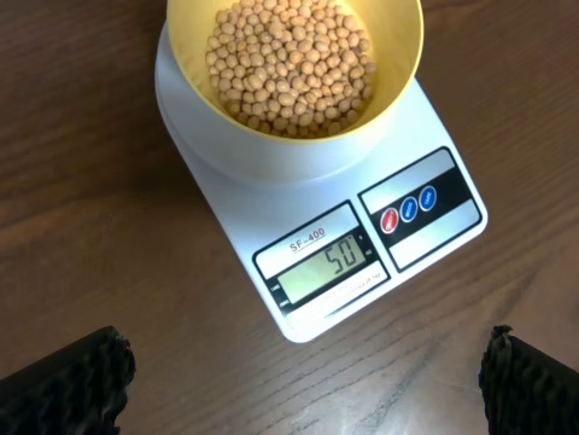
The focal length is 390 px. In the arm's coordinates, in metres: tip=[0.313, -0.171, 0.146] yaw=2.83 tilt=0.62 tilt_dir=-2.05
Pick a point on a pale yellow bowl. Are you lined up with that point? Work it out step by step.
Pale yellow bowl: pixel (390, 17)
Going straight down, the gripper lands at: (281, 312)
Error right in the picture ~ 0.051 m
Error up in the picture ~ 0.156 m
Picture right, in the arm's axes = (cos(yaw), sin(yaw)) = (cos(2.83), sin(2.83)) = (-0.952, 0.307)
Picture up, in the arm's axes = (-sin(yaw), cos(yaw)) = (-0.307, -0.952)
Move = error right * picture right + error up * picture up = 0.051 * (-0.952, 0.307) + 0.156 * (-0.307, -0.952) = (-0.096, -0.133) m
Target = tip + move = (0.313, -0.171) + (-0.096, -0.133) = (0.217, -0.304) m
Length of the move = sqrt((-0.096)**2 + (-0.133)**2) = 0.164 m
Lined up (within 0.02 m)? 0.164 >= 0.02, so no
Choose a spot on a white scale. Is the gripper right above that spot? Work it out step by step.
White scale: pixel (337, 236)
Going straight down, the gripper lands at: (281, 312)
Error right in the picture ~ 0.032 m
Error up in the picture ~ 0.045 m
Picture right, in the arm's axes = (cos(yaw), sin(yaw)) = (cos(2.83), sin(2.83)) = (-0.952, 0.307)
Picture up, in the arm's axes = (-sin(yaw), cos(yaw)) = (-0.307, -0.952)
Move = error right * picture right + error up * picture up = 0.032 * (-0.952, 0.307) + 0.045 * (-0.307, -0.952) = (-0.044, -0.033) m
Target = tip + move = (0.313, -0.171) + (-0.044, -0.033) = (0.269, -0.204) m
Length of the move = sqrt((-0.044)**2 + (-0.033)**2) = 0.055 m
Lined up (within 0.02 m)? 0.055 >= 0.02, so no
